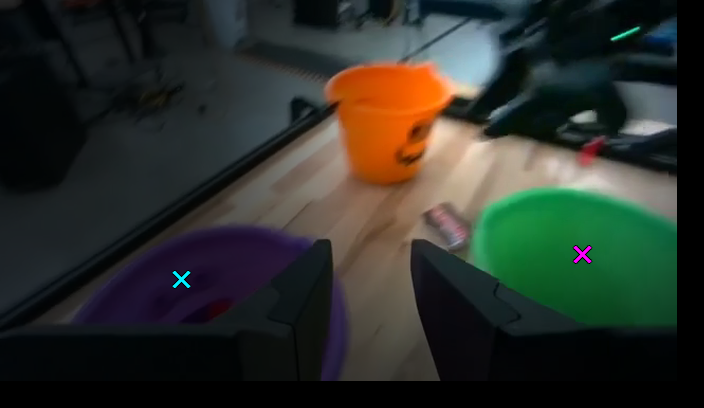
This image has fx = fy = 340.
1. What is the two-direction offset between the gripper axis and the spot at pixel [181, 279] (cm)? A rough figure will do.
14 centimetres to the left; 10 centimetres down
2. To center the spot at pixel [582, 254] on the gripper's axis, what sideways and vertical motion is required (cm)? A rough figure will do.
20 centimetres to the right; 10 centimetres down
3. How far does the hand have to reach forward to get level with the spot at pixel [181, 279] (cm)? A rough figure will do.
13 centimetres
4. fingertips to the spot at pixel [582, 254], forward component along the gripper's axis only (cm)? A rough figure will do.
17 centimetres
